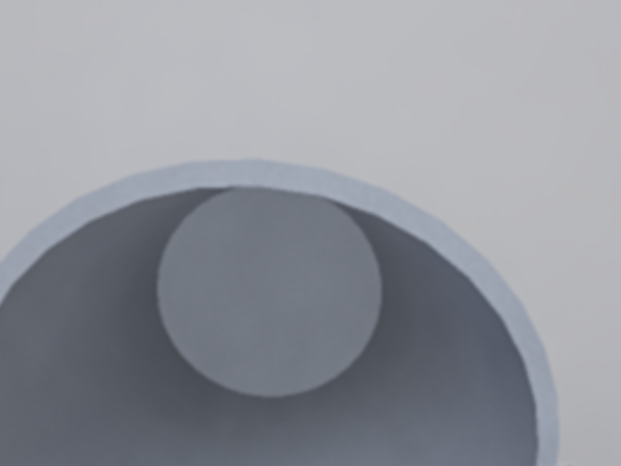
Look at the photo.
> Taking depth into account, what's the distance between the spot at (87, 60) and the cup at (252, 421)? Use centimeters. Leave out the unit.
9.1
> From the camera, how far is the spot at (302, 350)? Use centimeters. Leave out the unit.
16.1
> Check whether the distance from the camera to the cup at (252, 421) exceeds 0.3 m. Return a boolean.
false
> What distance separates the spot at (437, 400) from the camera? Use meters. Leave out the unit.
0.121
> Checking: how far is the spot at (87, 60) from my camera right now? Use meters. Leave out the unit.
0.148
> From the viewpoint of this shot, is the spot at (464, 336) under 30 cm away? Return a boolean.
true
